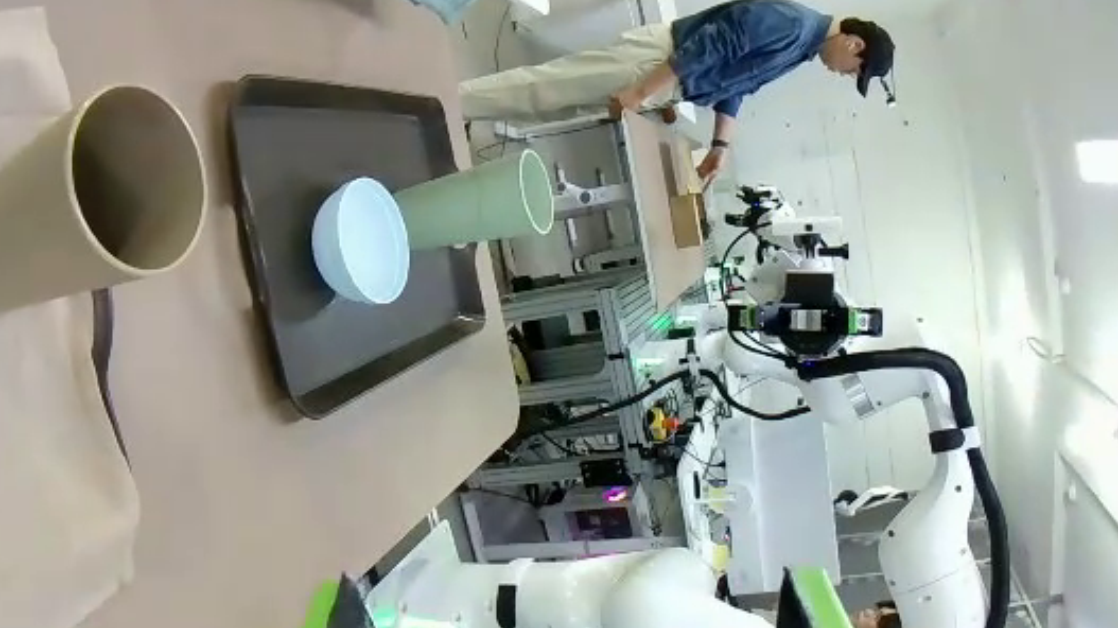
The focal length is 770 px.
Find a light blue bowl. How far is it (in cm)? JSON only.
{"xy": [359, 238], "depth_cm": 62.7}
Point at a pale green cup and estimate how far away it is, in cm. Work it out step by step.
Location: (497, 200)
Edges: (467, 170), (488, 239)
Size in the image = √((488 - 467)² + (239 - 170)²) = 72 px
True size ≈ 7.3 cm
Depth = focal length · true size / size in the image = 770 · 7.3 / 72 = 78.1 cm
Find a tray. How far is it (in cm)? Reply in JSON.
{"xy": [302, 136], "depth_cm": 64.1}
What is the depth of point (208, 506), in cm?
49.1
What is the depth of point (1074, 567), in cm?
346.0
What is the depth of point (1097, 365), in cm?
316.5
